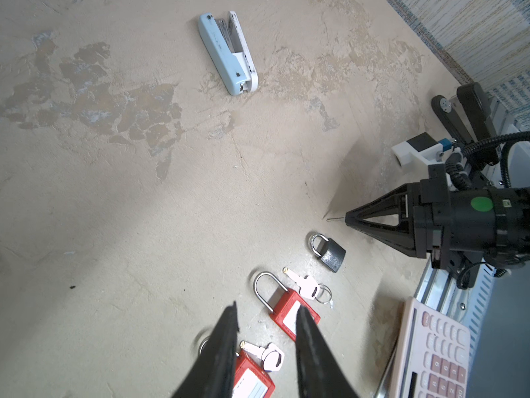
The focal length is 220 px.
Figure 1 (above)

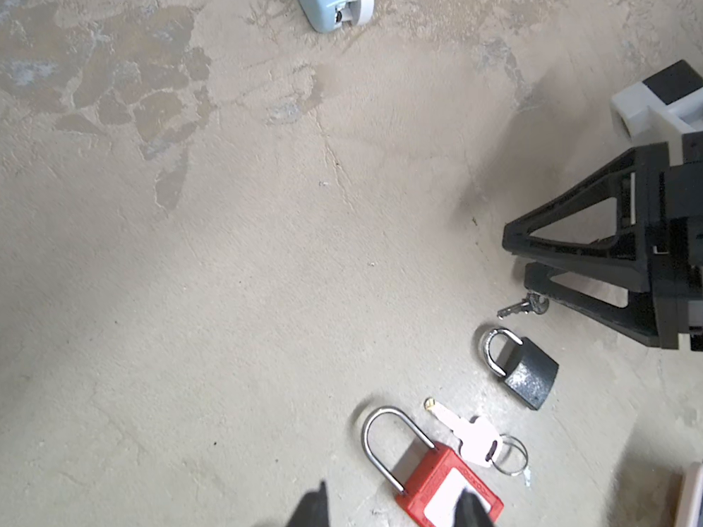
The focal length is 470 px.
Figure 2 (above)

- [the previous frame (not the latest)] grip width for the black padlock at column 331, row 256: 3.1 cm
